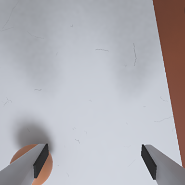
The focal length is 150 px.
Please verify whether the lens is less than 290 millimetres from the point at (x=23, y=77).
Yep.
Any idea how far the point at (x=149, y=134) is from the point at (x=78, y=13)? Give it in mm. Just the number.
134
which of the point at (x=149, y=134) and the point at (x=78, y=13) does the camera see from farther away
point at (x=149, y=134)
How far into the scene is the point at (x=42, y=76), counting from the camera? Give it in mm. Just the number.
150
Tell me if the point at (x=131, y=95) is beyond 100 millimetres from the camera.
Yep.
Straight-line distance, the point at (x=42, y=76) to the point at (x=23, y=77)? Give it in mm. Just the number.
19
